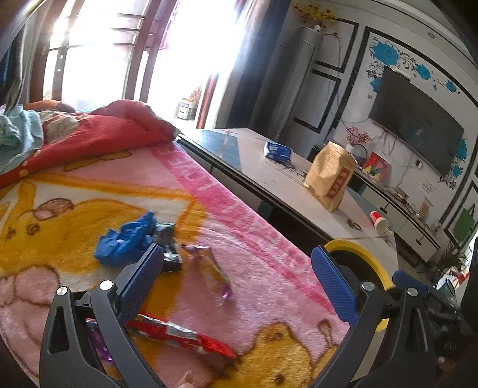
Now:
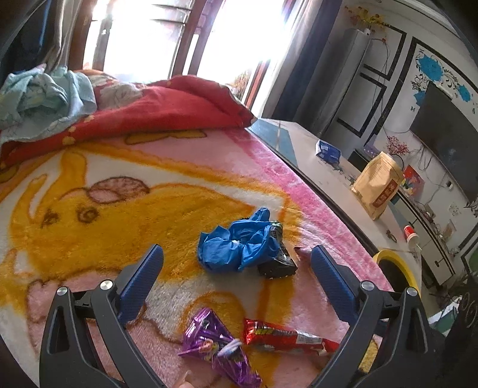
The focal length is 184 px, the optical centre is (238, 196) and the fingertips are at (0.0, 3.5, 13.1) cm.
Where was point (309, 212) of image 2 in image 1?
[216, 212]
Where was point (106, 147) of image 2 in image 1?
[49, 175]
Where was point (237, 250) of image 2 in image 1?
[116, 246]
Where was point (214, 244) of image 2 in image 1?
[102, 242]
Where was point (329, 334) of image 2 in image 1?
[223, 333]
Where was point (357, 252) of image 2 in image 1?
[278, 246]
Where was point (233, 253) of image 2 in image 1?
[112, 248]
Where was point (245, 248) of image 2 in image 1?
[122, 244]
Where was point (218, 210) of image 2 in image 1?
[121, 218]
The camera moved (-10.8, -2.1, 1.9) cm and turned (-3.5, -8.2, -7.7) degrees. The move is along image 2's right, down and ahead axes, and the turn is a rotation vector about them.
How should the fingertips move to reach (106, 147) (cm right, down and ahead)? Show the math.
Match in image 1: (49, 175)
Lens distortion: too large to triangulate
Estimated depth ≈ 23.3 cm
Right of the camera ≈ -21.3 cm
Down from the camera ≈ -7.9 cm
Offset = (right, down, depth) - fingertips = (-21.3, -7.9, 23.3) - (0.0, 3.5, 13.1) = (-21.3, -11.4, 10.2) cm
Between the fingers? no
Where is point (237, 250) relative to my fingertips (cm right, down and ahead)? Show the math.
Match in image 1: (116, 246)
Lens distortion: too large to triangulate
Estimated depth ≈ 15.3 cm
Right of the camera = (x - centre x) · depth / focal length = (237 - 238) · 15.3 / 184 = -0.1 cm
Down from the camera = (y - centre y) · depth / focal length = (250 - 196) · 15.3 / 184 = 4.5 cm
Offset = (right, down, depth) - fingertips = (-0.1, 4.5, 15.3) - (0.0, 3.5, 13.1) = (-0.1, 1.0, 2.2) cm
Between the fingers? no
